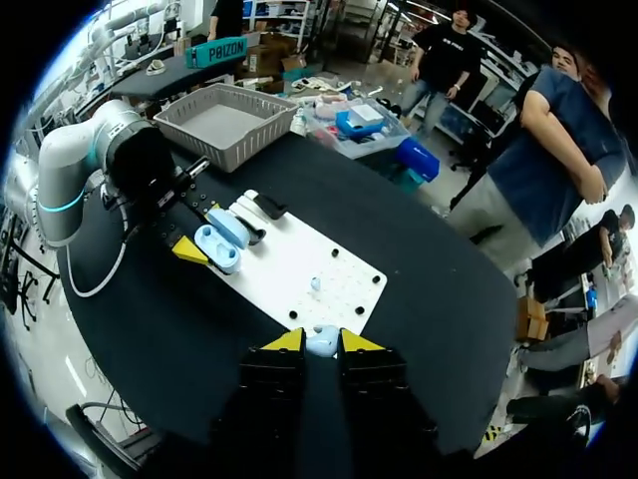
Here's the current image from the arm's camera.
- the spot at (466, 117) depth (from camera): 1.876 m
- the spot at (371, 132) camera depth: 0.694 m
- the spot at (281, 309) depth (from camera): 0.292 m
- est. distance the spot at (281, 309) to the spot at (374, 253): 0.190 m
- range to the spot at (374, 253): 0.372 m
- camera range to the spot at (254, 84): 1.265 m
